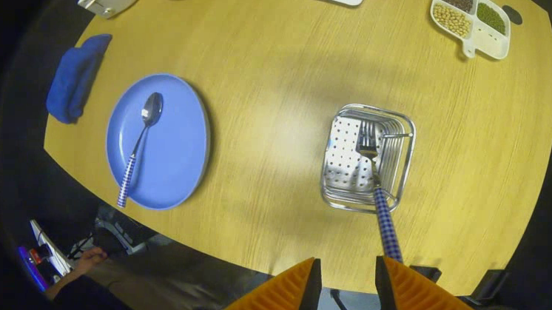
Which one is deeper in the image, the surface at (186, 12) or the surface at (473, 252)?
the surface at (186, 12)

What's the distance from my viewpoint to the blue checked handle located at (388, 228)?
159 mm

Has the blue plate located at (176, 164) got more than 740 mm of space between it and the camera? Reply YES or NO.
NO

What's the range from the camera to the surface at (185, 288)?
411 mm

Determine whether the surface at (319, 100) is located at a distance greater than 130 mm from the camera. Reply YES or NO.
YES

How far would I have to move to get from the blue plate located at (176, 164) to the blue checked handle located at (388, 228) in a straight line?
297 mm

